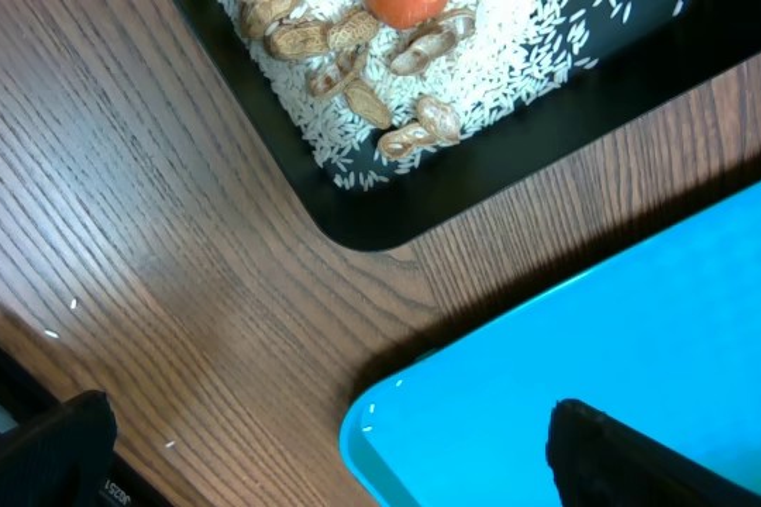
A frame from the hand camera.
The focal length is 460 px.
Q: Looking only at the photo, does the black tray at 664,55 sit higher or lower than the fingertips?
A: higher
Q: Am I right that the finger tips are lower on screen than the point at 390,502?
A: no
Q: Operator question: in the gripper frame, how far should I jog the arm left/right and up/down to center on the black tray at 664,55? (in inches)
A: right 4.9 in / up 2.5 in
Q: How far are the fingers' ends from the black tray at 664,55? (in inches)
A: 7.2 in
